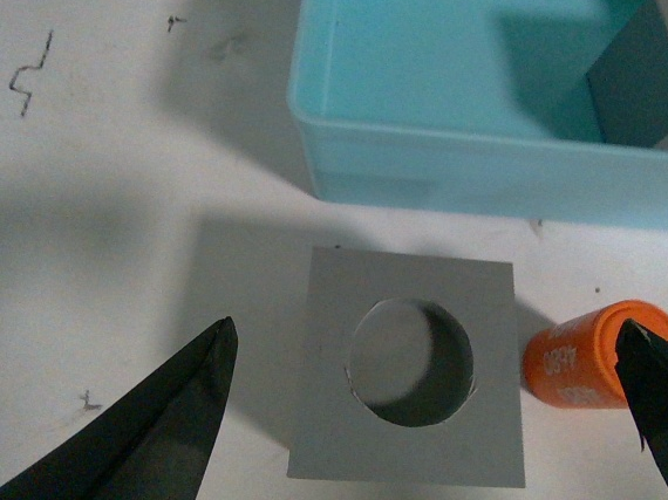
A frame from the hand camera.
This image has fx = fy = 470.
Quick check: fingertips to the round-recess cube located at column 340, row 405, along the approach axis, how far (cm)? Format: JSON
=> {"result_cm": 4.1}
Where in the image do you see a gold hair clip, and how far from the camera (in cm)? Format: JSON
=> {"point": null, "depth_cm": null}
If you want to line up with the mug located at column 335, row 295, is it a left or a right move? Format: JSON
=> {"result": null}
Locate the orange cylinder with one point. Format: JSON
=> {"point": [581, 362]}
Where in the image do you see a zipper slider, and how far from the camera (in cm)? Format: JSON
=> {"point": null, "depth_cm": null}
